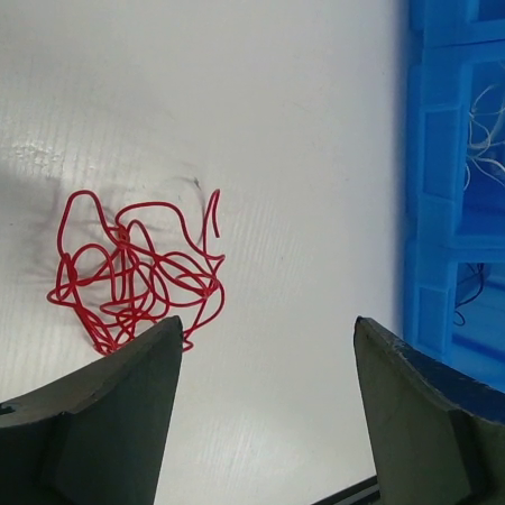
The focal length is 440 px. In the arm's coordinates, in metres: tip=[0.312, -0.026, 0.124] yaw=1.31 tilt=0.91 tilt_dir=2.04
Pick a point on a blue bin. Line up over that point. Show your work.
Blue bin: at (442, 21)
Where the gripper would land: (117, 258)
Gap right in the picture ≈ 0.227 m
Gap up in the picture ≈ 0.133 m
Picture right, in the arm's axes = (cos(yaw), sin(yaw)) = (cos(1.31), sin(1.31)) = (0.258, 0.966)
Picture up, in the arm's axes = (-sin(yaw), cos(yaw)) = (-0.966, 0.258)
Move = gap right × picture right + gap up × picture up = 0.227 × (0.258, 0.966) + 0.133 × (-0.966, 0.258) = (-0.070, 0.254) m
New position = tip + move = (0.312, -0.026) + (-0.070, 0.254) = (0.242, 0.228) m
Distance to move = √((-0.070)² + 0.254²) = 0.263 m
Lined up to begin with (within 0.02 m)? 0.263 ≥ 0.02, so no
